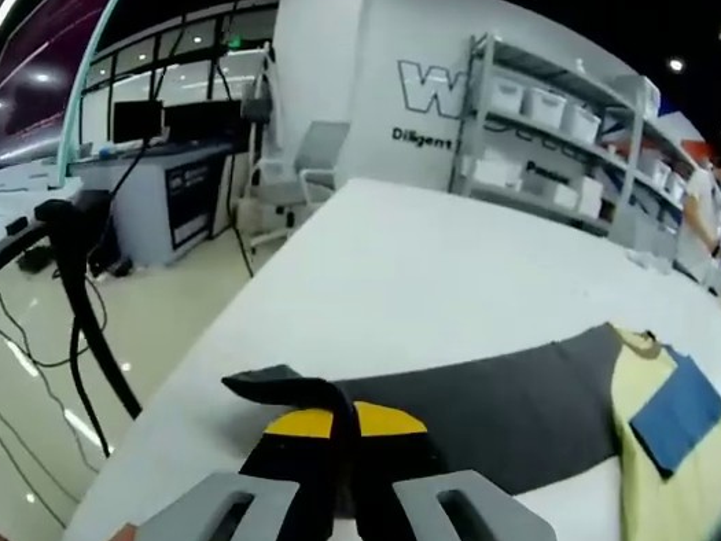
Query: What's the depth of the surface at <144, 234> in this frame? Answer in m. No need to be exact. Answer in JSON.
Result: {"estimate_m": 1.52}
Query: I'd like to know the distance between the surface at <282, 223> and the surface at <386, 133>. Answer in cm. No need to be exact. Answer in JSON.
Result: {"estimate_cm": 118}
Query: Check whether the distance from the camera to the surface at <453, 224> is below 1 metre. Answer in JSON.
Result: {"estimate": true}
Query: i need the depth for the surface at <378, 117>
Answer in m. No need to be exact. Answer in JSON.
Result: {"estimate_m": 2.27}
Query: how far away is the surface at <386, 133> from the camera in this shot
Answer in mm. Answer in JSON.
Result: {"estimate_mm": 2334}
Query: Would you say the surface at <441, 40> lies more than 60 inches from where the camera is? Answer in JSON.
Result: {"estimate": true}
